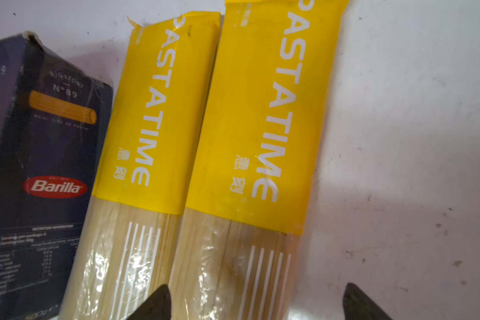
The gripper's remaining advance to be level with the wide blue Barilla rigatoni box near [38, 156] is 7.9 cm.
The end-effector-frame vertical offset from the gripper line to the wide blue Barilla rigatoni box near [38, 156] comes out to 3.6 cm up.
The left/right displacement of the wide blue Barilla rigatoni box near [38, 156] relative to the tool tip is 15.5 cm left.
